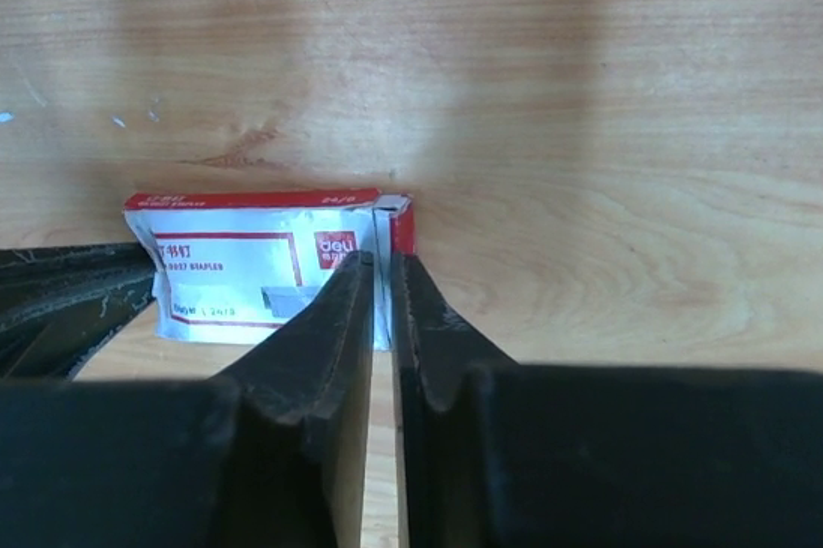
How far is the white-red box at (250,249) from me, looking through this camera, in inches? Just the number.
6.2
Where does the white-red box at (250,249) sit laterally compared with the fingertips, in inches? Just the number. Use signs: + is left.
1.0
